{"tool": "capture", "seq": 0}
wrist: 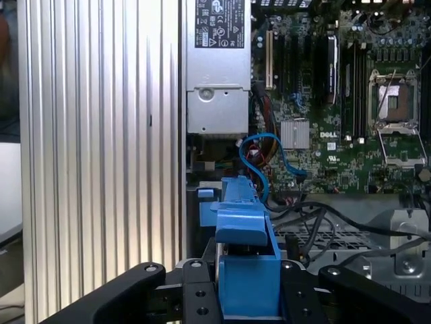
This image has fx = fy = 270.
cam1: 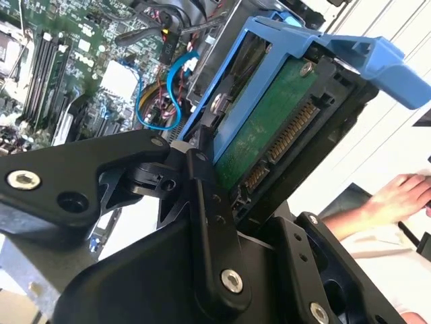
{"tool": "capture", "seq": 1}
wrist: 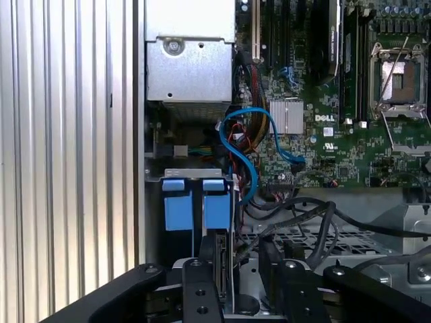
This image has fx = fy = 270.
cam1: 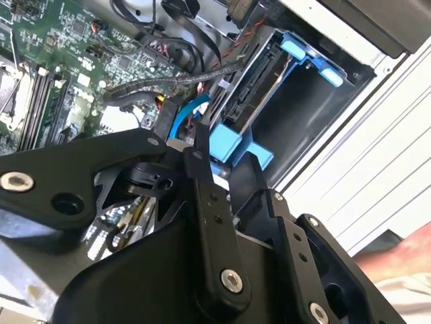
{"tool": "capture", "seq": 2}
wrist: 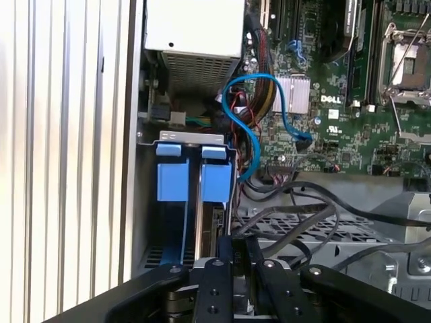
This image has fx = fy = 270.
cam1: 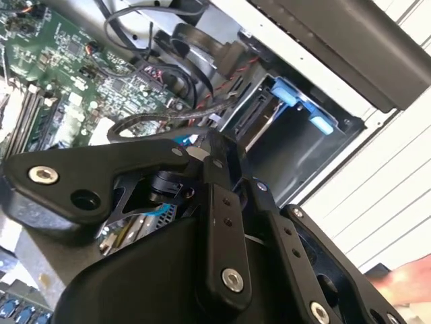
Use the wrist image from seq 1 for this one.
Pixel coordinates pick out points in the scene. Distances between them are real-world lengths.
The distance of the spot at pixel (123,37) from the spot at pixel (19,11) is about 5.2 in.
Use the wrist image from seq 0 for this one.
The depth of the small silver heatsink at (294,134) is 16.0 in.
